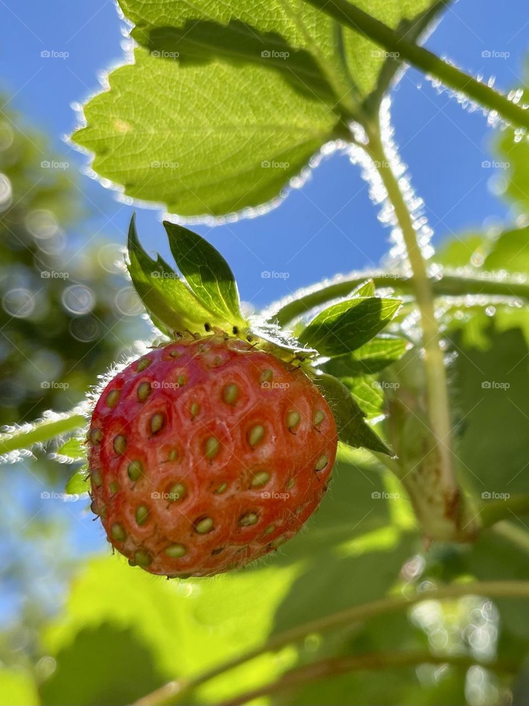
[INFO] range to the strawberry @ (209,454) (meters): 0.092
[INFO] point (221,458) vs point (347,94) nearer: point (221,458)
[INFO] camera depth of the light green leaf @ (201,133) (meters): 0.111
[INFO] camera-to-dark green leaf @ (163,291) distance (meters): 0.097
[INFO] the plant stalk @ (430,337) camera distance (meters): 0.106
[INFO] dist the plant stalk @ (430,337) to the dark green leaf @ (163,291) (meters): 0.029
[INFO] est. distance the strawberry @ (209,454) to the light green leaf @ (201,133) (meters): 0.039
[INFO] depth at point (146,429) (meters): 0.093
